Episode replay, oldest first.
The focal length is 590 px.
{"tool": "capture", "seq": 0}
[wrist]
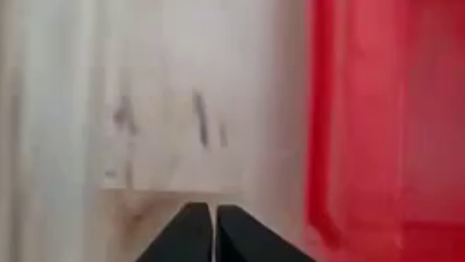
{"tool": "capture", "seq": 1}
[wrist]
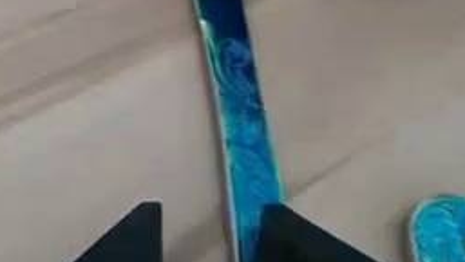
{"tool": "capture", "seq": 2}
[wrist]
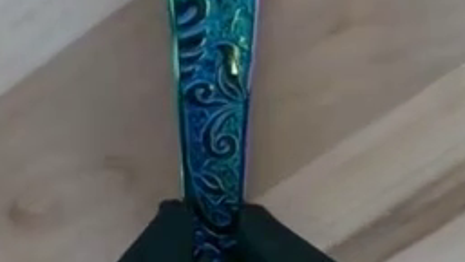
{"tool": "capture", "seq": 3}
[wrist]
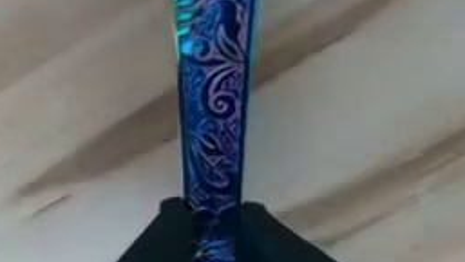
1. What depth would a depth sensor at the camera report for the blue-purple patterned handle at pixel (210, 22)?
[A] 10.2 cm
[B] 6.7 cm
A
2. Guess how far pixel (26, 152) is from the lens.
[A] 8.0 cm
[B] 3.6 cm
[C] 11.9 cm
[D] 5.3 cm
C
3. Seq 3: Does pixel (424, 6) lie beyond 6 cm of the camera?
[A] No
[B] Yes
B
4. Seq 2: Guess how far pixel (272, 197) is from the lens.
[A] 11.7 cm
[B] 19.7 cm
A
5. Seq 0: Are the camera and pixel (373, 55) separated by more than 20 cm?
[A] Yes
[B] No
B
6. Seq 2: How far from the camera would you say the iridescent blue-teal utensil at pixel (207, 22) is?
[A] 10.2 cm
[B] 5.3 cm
A
